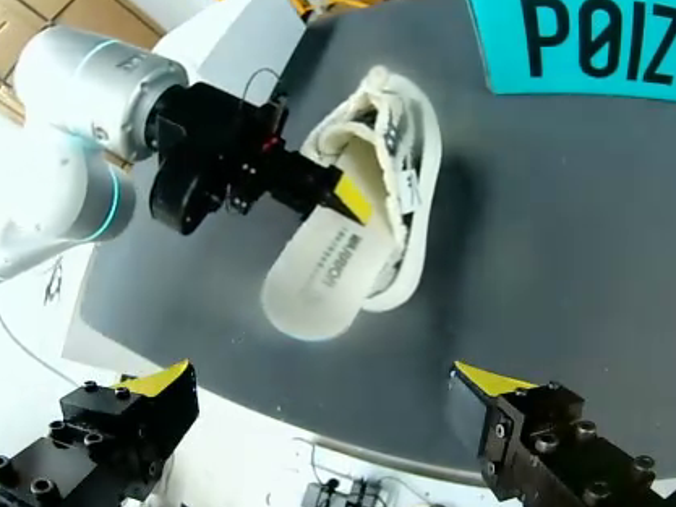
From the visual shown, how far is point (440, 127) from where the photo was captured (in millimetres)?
351

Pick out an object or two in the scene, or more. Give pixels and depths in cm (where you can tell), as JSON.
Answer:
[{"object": "insole", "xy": [328, 269], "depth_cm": 24.1}, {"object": "teal shoebox", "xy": [629, 38]}, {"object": "shoe", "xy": [404, 159], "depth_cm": 28.4}]

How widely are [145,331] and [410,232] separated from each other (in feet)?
1.358

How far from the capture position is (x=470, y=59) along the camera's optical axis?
0.370m

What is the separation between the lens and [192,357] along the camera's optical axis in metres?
0.385

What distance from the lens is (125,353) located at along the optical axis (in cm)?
110.4

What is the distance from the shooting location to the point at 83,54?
0.194m

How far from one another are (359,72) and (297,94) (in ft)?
0.348

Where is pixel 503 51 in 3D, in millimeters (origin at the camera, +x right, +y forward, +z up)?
(170, 273, 203)

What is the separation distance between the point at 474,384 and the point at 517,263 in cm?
20.6

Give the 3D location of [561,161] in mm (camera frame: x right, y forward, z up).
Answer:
(218, 272, 88)

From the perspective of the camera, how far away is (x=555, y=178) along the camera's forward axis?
271 mm

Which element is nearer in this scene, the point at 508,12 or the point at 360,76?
the point at 508,12

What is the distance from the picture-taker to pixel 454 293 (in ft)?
0.916

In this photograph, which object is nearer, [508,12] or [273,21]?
[508,12]

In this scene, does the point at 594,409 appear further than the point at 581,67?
No

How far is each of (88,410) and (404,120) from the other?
317 mm

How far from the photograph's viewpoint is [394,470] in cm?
79.0
